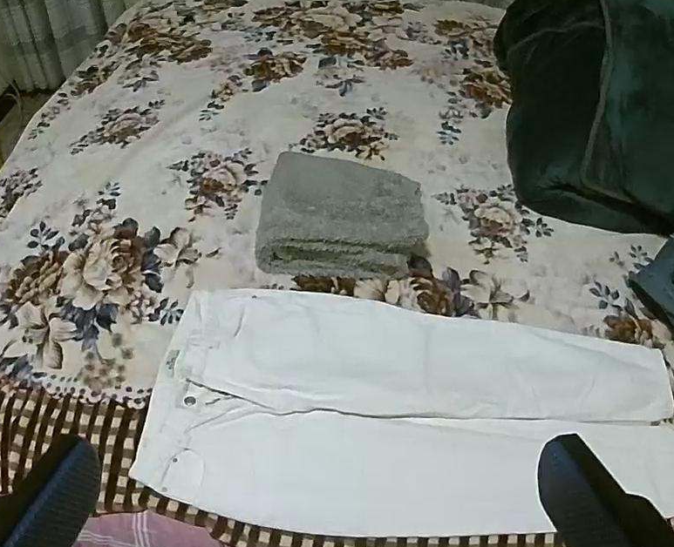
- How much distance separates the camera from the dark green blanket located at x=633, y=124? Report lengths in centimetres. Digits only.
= 95.4
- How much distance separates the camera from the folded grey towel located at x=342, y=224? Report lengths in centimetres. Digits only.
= 90.2
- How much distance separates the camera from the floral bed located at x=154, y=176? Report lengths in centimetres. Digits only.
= 110.0
